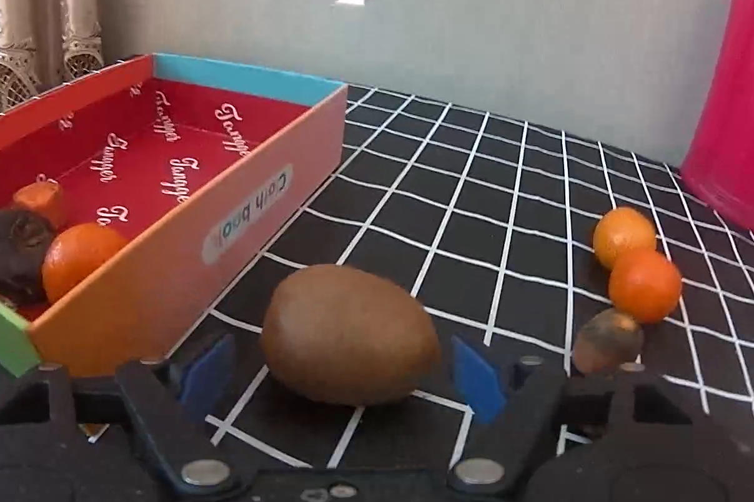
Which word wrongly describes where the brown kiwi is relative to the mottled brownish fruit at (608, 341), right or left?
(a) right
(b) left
(a)
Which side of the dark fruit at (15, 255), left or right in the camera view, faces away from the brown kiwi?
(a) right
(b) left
(b)
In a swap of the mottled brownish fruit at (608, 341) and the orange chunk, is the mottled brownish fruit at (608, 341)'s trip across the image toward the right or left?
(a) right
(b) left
(b)
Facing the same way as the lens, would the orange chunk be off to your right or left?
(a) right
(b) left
(b)
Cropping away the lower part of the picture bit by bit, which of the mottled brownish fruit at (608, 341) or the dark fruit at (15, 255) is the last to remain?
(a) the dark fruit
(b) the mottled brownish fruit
(a)
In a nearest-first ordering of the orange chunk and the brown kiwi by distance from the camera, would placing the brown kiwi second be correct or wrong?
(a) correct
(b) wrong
(b)
